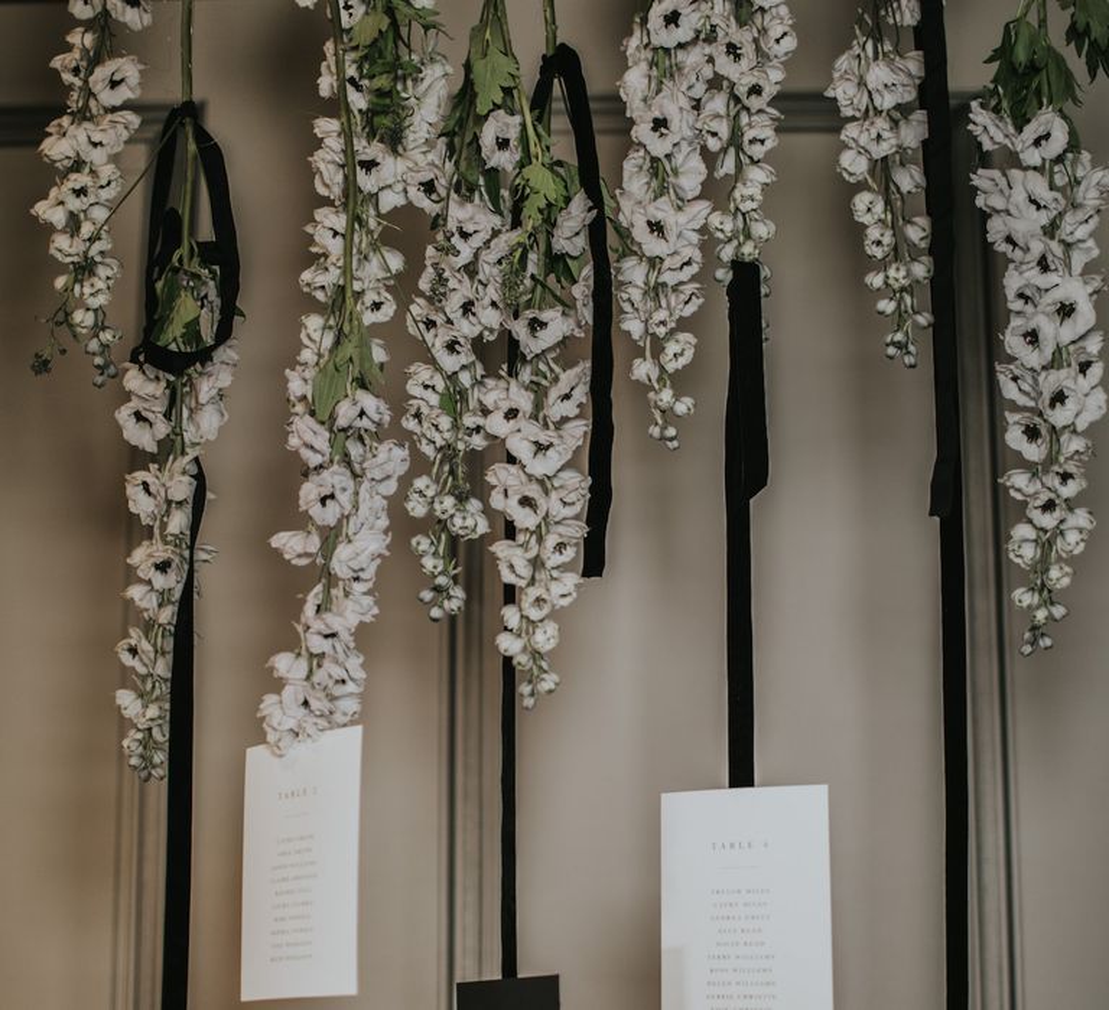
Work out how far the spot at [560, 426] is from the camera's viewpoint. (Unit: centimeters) 130.8 cm
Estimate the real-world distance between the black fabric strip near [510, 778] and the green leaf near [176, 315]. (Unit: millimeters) 334 mm
